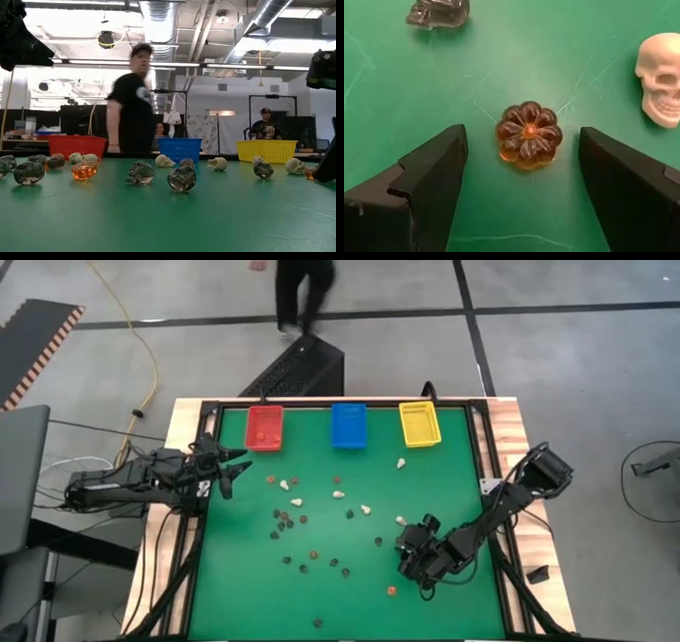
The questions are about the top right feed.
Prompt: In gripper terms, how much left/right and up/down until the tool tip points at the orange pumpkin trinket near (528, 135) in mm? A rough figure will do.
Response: right: 1mm and up: 2mm

